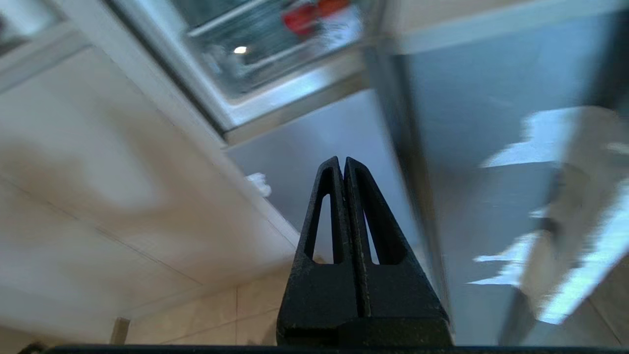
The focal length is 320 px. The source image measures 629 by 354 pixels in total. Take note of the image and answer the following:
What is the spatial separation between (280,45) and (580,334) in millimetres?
1128

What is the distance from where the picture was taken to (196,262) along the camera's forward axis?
4.016 feet

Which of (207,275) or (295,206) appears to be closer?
(295,206)

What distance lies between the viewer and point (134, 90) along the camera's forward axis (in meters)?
0.679

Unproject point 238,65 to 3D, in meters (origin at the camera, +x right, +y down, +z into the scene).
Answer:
(-0.170, -0.239, 0.699)

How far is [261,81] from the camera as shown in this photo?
727mm

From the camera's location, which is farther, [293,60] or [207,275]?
[207,275]

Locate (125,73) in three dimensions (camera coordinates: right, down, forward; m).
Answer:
(-0.385, -0.207, 0.647)

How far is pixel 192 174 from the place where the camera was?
883mm

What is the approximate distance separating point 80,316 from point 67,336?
0.292ft

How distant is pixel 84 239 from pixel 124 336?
2.266ft

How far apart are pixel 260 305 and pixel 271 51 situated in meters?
1.024

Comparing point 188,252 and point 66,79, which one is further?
point 188,252

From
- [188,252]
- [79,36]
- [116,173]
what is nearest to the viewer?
[79,36]

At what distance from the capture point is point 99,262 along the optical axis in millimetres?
1132

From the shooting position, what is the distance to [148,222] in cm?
100.7

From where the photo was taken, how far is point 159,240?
42.79 inches

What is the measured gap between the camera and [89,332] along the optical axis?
1314 millimetres

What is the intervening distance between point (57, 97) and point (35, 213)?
1.463 feet

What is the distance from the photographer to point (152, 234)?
3.469ft

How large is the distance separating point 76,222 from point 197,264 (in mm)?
431

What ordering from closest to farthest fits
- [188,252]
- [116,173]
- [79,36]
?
[79,36], [116,173], [188,252]

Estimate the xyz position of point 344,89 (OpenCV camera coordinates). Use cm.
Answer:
(6.2, -18.5, 69.4)
